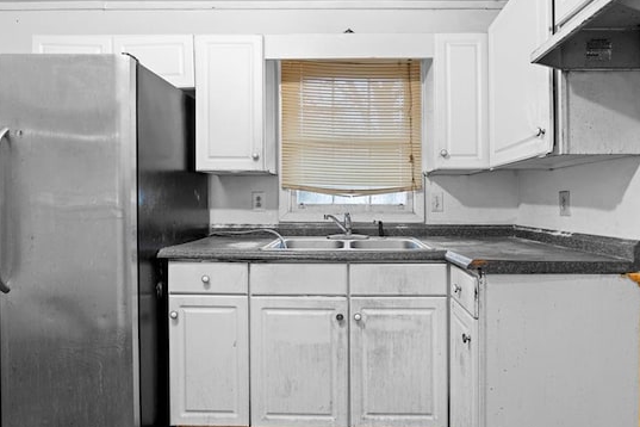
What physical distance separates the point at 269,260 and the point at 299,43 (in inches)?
48.3

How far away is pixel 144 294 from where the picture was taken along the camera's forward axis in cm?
191

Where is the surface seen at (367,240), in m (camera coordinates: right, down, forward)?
(0.27, 0.15, 2.52)

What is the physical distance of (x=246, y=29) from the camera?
9.24 feet

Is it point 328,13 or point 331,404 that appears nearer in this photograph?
point 331,404

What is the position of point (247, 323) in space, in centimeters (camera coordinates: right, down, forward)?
(-32, 50, 203)

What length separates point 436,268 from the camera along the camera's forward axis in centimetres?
196

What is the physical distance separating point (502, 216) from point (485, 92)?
2.62ft

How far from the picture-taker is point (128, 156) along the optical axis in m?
1.80

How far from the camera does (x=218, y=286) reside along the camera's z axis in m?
2.04

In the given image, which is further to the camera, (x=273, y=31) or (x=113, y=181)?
(x=273, y=31)

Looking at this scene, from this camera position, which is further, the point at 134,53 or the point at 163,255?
the point at 134,53

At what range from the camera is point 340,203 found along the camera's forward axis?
110 inches

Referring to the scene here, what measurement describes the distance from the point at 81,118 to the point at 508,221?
231cm

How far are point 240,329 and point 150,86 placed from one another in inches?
44.9

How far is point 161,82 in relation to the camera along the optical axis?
6.86 feet

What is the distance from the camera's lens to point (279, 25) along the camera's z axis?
2.80m

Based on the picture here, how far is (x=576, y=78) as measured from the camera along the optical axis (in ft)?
4.86

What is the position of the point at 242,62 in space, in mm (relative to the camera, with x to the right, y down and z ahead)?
(-410, -801, 2391)

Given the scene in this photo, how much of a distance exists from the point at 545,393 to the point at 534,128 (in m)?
0.94

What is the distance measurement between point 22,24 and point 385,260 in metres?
2.79
